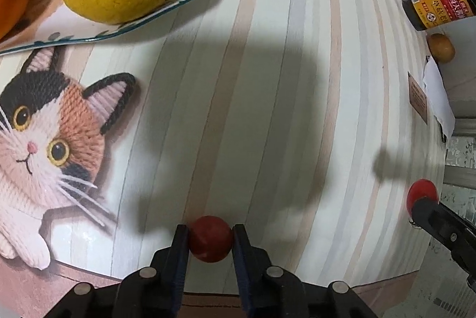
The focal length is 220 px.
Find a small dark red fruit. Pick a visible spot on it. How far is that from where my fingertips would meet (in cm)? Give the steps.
Where the fingertips would meet: pixel (208, 230), depth ≈ 13.1 cm
Small dark red fruit: pixel (210, 232), depth ≈ 11.2 cm
Ahead = object depth - fingertip depth = 11.2 - 13.1 = -1.9 cm
Right of the fingertips ≈ 0.1 cm
Down from the fingertips ≈ -0.4 cm
Total distance = √(ahead² + right² + down²) = √((-1.9)² + 0.1² + (-0.4)²) = 1.9 cm
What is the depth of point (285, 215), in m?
0.144
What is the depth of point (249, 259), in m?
0.088
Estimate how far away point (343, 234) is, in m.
0.161
